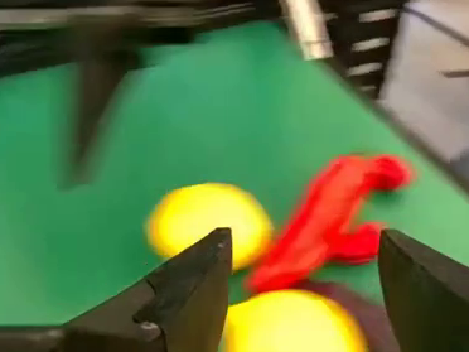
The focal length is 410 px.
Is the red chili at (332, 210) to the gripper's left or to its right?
right
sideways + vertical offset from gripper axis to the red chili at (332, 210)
right: 26 millimeters, then down: 52 millimeters
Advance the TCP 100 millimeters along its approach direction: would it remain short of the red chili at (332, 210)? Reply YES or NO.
YES
